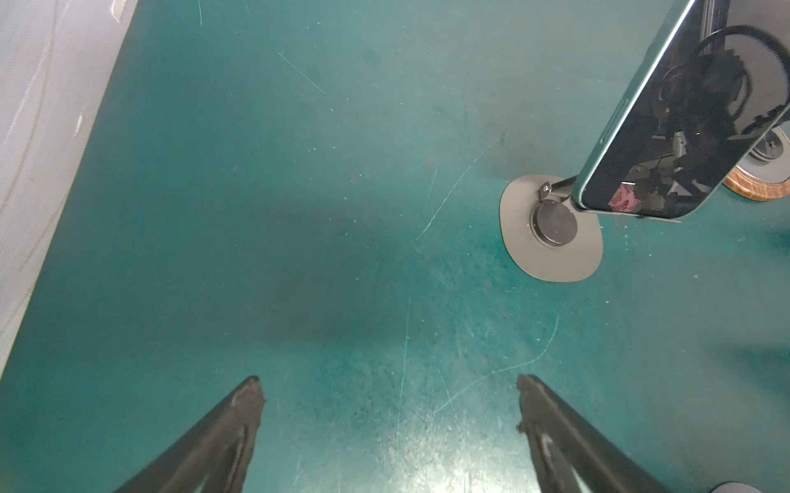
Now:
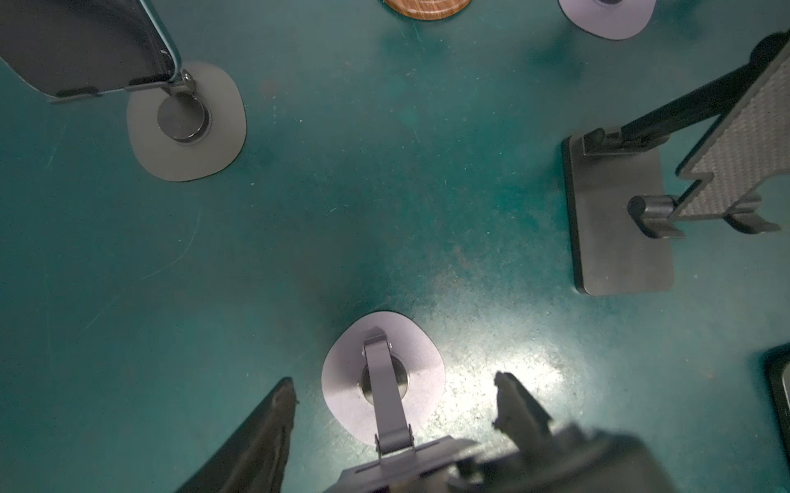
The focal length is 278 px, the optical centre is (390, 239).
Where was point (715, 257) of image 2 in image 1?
out of view
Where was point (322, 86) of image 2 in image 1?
[667, 230]
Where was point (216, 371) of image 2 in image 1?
out of view
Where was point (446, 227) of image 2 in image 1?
out of view
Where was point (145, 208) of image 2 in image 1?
[509, 295]
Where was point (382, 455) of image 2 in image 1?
out of view
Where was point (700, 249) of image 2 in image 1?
out of view
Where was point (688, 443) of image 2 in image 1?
out of view
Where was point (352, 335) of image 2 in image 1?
out of view
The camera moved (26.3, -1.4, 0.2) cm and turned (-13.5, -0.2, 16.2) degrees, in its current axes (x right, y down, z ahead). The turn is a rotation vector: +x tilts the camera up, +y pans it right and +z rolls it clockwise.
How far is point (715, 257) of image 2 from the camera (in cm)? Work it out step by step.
In image 1: out of view, so can't triangulate
Depth ≈ 21.4 cm
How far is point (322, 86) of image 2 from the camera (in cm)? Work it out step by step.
In image 1: (667, 230)
Lens distortion: small, but non-square pixels can throw off triangulation
Depth ≈ 21.1 cm
